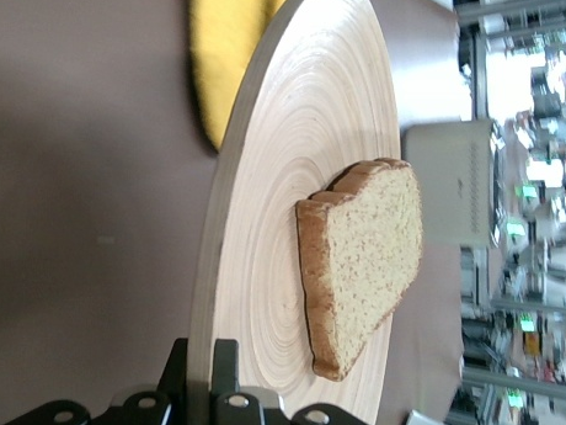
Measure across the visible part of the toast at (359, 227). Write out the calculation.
True span ≈ 11.3 cm
Edges: (354, 164), (368, 339)
Span in pixels = √((368 - 354)² + (339 - 164)²) = 176 px
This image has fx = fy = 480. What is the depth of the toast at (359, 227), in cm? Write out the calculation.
Distance from the camera = focal length · true span / span in pixels = 480 · 11.3 / 176 = 30.8 cm
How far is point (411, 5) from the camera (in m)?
1.039
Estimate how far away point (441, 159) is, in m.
0.912
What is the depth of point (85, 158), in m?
0.349
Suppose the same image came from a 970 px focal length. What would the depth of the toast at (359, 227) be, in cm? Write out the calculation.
Distance from the camera = focal length · true span / span in pixels = 970 · 11.3 / 176 = 62.3 cm
